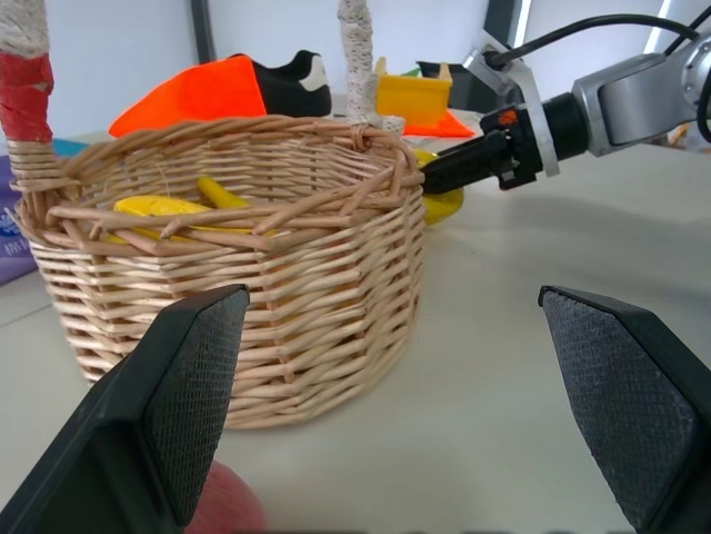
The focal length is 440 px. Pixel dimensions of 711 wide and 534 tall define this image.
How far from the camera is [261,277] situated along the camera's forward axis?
0.529 feet

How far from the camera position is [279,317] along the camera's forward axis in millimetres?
169

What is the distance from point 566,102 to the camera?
306mm

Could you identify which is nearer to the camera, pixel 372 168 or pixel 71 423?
pixel 71 423

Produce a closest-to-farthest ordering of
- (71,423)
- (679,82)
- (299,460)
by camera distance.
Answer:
1. (71,423)
2. (299,460)
3. (679,82)

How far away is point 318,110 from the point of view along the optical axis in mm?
563

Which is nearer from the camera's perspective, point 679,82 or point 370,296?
point 370,296

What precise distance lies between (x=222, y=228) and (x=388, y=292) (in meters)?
0.081

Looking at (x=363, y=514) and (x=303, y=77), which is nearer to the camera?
(x=363, y=514)

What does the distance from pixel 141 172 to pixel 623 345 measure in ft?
0.940

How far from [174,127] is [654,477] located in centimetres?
30.6

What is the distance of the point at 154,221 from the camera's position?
0.506 feet

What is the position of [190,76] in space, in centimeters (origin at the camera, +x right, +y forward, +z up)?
(-14.7, 38.8, 17.3)

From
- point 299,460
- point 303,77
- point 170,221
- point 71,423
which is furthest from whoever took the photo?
point 303,77

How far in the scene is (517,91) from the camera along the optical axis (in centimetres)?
31.2

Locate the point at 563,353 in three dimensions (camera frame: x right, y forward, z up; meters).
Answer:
(0.045, 0.093, -0.018)

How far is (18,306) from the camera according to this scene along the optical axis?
11.14 inches

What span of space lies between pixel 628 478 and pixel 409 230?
14.8 cm

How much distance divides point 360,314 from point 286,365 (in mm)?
38

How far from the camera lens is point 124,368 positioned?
65 mm

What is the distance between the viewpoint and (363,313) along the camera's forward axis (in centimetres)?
19.0

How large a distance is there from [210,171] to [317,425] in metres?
0.200

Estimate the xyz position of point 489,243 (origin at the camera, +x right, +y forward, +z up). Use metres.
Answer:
(0.111, 0.364, 0.022)
